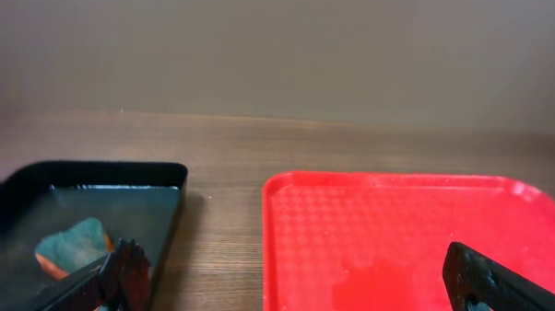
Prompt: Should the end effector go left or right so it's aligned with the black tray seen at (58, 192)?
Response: Left!

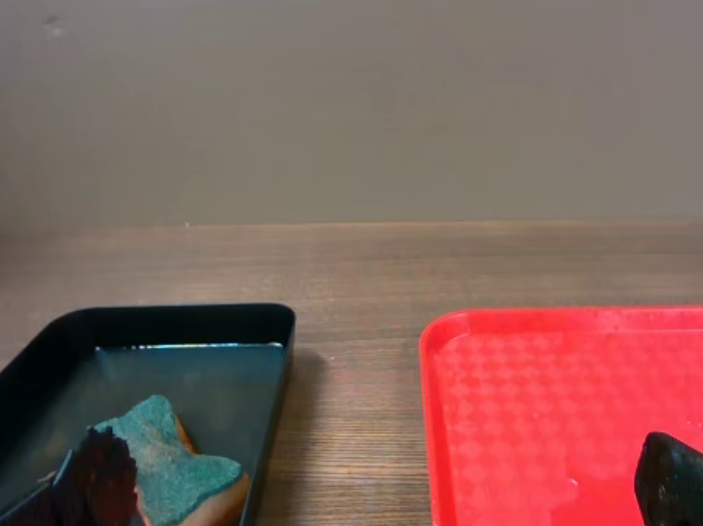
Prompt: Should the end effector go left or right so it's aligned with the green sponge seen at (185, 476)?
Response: Left!

